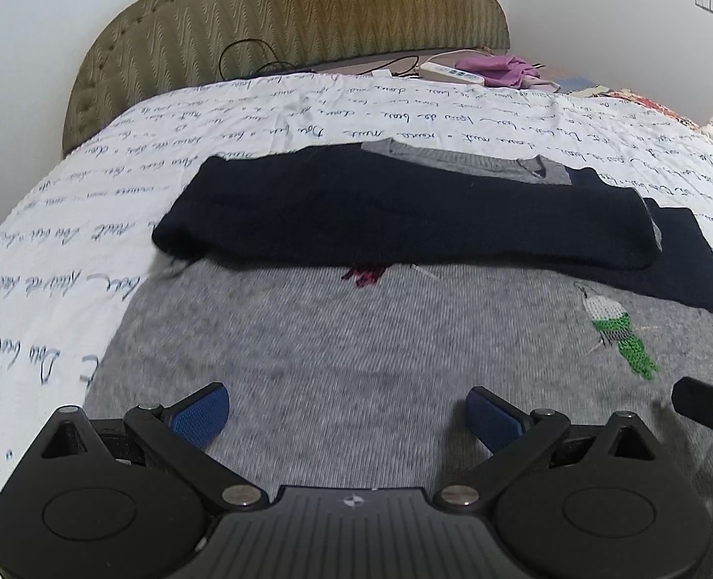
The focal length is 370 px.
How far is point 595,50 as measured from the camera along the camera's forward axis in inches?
53.15

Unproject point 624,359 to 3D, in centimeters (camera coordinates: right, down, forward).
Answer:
(14.8, 3.7, 16.4)

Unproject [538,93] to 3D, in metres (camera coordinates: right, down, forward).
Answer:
(0.350, -0.380, 0.583)

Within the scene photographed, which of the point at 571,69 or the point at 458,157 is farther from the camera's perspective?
the point at 571,69

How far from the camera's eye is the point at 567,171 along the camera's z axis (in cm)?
32.8

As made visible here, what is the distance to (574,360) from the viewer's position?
0.546 ft

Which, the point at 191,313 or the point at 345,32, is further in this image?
the point at 345,32

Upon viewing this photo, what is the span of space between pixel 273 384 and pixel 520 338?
0.124 m

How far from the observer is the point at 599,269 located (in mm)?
216

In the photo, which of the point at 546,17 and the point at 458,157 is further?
the point at 546,17

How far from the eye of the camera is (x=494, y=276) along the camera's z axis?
21.3cm

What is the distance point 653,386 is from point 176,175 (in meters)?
0.424

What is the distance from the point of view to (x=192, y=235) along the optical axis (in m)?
0.208

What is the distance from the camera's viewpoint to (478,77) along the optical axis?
31.51 inches

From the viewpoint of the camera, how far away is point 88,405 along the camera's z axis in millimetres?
142

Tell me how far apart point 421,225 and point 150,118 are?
51.6cm

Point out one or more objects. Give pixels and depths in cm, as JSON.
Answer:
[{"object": "purple cloth", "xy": [499, 68], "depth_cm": 82.6}, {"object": "bed", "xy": [82, 205], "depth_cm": 30.1}]

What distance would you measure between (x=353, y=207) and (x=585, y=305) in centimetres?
16.0
